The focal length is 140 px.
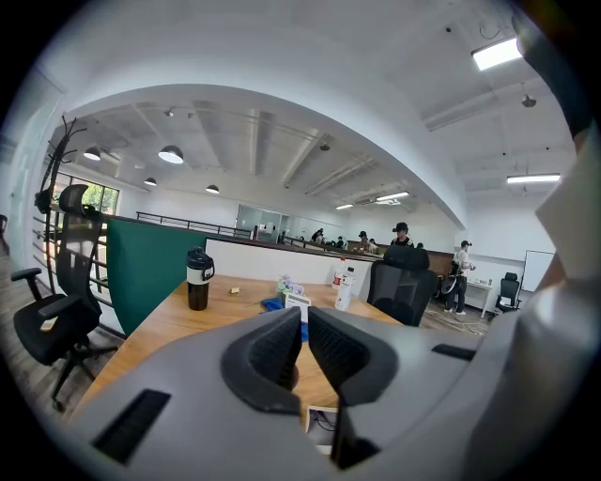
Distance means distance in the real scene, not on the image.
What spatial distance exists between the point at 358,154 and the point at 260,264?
3489mm

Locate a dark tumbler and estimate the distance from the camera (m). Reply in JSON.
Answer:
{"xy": [197, 278], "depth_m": 0.387}

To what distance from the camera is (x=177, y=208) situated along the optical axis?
4.275 meters

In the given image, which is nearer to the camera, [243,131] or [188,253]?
[188,253]

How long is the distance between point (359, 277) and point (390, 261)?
0.918 feet

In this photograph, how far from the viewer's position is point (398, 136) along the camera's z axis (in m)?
1.298

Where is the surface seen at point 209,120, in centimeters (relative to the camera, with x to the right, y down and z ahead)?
(-219.0, -286.3, 245.7)

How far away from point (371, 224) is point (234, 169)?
5.452 meters

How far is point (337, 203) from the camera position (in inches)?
214.23

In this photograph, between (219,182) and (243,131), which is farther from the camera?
(219,182)

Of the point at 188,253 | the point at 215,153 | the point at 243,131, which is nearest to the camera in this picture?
the point at 188,253

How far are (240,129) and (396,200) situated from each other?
4.801 meters

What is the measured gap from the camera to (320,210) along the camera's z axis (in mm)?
5365

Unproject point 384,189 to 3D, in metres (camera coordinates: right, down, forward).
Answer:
(2.648, -1.603, 3.999)

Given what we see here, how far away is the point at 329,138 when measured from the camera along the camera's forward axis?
9.025 ft

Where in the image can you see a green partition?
(150,268)

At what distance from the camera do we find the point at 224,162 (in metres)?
4.367

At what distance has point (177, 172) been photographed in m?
4.092

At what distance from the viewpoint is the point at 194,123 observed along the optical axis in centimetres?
243.3
